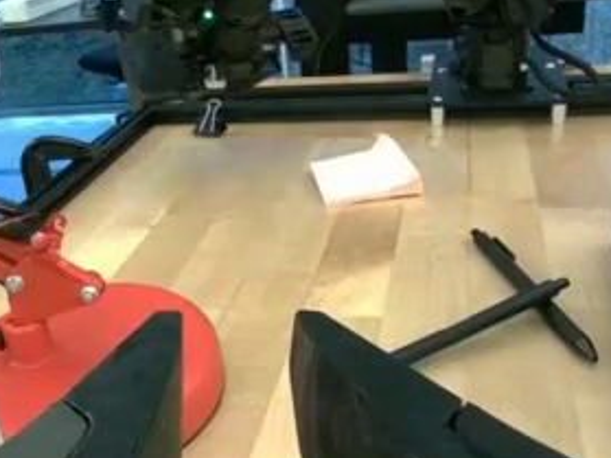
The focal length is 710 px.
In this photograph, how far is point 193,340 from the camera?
371 millimetres

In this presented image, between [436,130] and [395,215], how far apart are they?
0.20m

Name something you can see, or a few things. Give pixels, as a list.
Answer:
- red desk lamp [97, 316]

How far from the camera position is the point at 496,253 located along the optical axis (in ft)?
1.61

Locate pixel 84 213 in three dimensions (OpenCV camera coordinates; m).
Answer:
(-0.195, -0.014, 0.602)

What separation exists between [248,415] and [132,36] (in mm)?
361

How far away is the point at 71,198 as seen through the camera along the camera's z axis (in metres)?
0.64

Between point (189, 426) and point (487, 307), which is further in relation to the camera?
point (487, 307)

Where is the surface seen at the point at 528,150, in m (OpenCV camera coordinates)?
(0.190, -0.069, 0.667)

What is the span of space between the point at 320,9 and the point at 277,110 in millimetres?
359

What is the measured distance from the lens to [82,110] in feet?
11.02

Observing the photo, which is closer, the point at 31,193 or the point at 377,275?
the point at 377,275

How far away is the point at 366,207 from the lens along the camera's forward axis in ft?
1.91

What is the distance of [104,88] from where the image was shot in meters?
3.32

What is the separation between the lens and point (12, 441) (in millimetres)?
62

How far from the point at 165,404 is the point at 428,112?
71.7cm

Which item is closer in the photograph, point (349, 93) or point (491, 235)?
point (491, 235)

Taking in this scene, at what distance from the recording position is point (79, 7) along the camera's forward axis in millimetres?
2214
